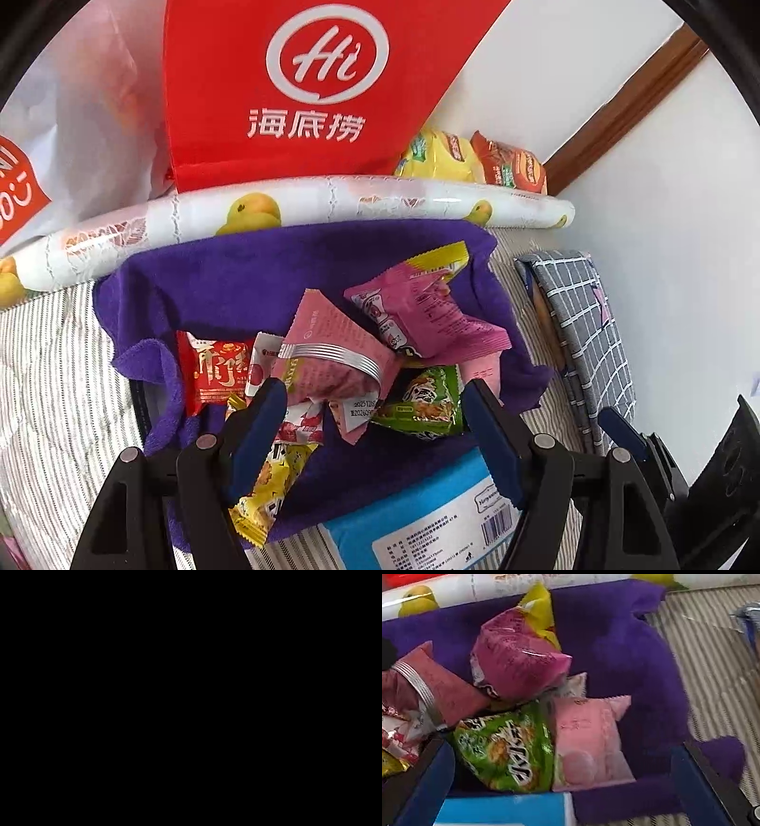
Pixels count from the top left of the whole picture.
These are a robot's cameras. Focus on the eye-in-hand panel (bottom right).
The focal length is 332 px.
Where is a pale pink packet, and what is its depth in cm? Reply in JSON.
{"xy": [590, 743], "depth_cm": 20.8}
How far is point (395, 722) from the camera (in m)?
0.243
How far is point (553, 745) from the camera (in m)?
0.216
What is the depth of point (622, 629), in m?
0.295
